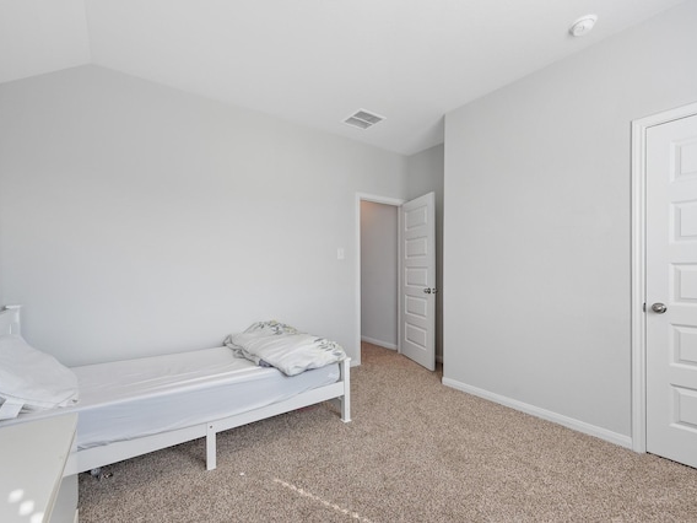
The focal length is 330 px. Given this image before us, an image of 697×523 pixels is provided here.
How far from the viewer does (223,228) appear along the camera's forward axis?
9.49 feet

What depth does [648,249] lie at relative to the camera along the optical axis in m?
2.00

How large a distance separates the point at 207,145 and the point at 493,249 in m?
2.60

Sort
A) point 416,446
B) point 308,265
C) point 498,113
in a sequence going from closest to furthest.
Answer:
point 416,446, point 498,113, point 308,265

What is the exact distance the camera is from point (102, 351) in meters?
2.36

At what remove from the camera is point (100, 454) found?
160 centimetres

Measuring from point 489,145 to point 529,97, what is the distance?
0.43 m

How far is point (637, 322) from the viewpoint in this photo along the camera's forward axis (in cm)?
202

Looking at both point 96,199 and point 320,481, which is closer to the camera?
point 320,481

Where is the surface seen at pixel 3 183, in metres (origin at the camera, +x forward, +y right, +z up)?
(2.11, -2.23, 0.50)

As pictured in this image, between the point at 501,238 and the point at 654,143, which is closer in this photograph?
the point at 654,143

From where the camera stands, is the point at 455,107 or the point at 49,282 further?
the point at 455,107

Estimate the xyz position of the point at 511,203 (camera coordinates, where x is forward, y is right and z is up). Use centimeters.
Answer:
(265, 131, 47)

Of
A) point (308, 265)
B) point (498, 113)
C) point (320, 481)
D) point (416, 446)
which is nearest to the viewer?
point (320, 481)

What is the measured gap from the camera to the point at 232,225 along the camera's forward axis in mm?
2939

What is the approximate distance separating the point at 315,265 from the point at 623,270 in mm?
2509

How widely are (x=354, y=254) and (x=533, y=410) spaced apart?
7.19 ft

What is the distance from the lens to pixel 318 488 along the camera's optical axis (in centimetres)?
169

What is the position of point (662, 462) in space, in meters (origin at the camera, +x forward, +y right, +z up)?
(1.90, 1.81, -1.16)

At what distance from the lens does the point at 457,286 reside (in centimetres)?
307

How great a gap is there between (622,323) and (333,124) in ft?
9.58

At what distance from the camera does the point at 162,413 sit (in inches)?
69.3

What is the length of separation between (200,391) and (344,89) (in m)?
2.47
